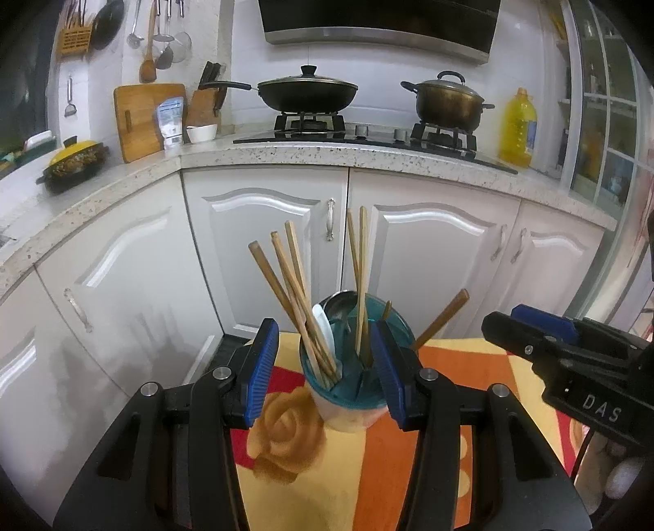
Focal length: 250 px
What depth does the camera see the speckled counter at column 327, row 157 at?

495 millimeters

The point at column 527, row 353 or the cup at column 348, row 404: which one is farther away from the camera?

the cup at column 348, row 404

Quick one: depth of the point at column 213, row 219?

658 millimeters

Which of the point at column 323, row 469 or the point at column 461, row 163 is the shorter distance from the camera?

the point at column 323, row 469

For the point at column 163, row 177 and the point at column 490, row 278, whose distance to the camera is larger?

the point at column 490, row 278

